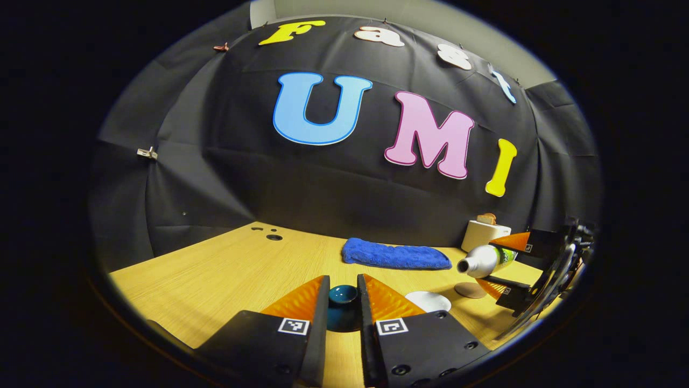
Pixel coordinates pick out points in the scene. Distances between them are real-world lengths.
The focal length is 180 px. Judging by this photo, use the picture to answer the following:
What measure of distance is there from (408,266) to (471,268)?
26.8 centimetres

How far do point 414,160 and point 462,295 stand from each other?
522 millimetres

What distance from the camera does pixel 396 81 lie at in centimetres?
53.3

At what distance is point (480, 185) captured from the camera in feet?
2.057

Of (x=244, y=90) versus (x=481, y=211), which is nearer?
(x=244, y=90)

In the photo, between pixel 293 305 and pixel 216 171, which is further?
pixel 216 171

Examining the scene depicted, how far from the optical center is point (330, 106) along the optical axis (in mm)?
533

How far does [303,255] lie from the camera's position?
44.1cm

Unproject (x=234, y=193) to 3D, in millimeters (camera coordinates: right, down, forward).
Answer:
(-449, -21, 583)

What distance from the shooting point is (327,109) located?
0.534 m

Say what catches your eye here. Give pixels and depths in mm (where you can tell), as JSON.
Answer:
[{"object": "round brown coaster", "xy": [470, 289], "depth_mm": 282}, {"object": "dark teal teacup lid", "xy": [344, 304], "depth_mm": 105}, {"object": "folded blue towel", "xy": [395, 254], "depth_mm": 501}, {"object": "white box-like appliance", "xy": [480, 234], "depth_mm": 581}, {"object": "bottle", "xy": [484, 260]}, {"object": "wooden table", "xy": [226, 274], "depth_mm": 233}]

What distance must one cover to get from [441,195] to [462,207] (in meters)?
0.146

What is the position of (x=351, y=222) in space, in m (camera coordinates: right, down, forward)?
(0.011, 0.107, 0.651)

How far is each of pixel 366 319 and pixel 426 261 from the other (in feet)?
1.527

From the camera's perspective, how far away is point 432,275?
39.8cm

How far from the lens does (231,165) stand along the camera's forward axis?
21.39 inches

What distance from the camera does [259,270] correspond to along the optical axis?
29.2 centimetres

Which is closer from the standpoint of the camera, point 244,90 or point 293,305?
point 293,305
